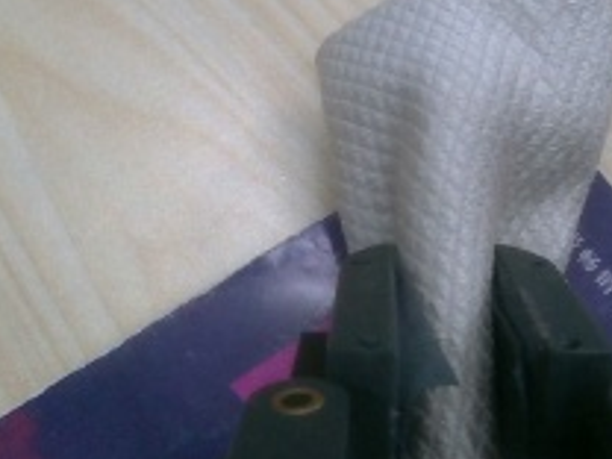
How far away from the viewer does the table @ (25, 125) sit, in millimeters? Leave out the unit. 139
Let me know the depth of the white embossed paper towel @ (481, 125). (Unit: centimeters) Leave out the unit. 9.3
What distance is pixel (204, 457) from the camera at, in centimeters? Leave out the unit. 10.3
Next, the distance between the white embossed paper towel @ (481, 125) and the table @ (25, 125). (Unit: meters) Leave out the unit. 0.095
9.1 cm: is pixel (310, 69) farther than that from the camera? yes
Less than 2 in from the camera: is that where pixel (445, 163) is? no
